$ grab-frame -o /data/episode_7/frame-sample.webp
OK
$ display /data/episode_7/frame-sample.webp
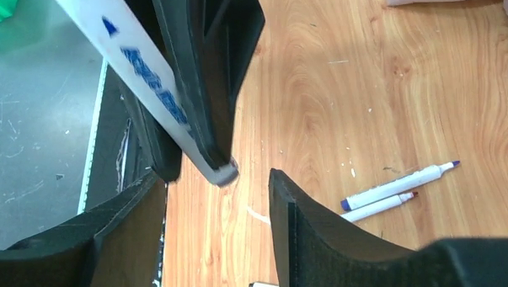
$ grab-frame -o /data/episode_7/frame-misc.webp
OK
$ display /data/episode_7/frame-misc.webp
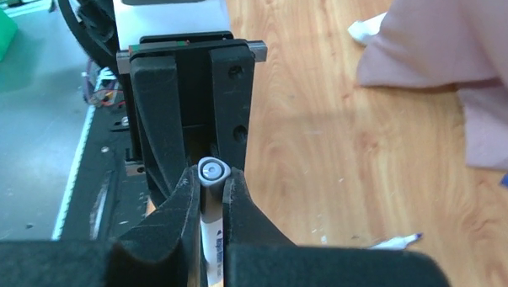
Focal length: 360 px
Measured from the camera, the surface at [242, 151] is 0.188 metres away.
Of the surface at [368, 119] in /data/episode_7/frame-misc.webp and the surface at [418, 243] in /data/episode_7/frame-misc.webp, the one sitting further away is the surface at [368, 119] in /data/episode_7/frame-misc.webp.
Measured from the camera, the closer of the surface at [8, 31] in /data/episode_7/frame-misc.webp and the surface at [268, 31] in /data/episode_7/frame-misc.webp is the surface at [268, 31] in /data/episode_7/frame-misc.webp.
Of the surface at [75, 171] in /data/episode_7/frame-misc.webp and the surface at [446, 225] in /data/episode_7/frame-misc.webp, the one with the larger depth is the surface at [75, 171] in /data/episode_7/frame-misc.webp.
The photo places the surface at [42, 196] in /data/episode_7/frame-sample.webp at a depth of 0.480 metres.
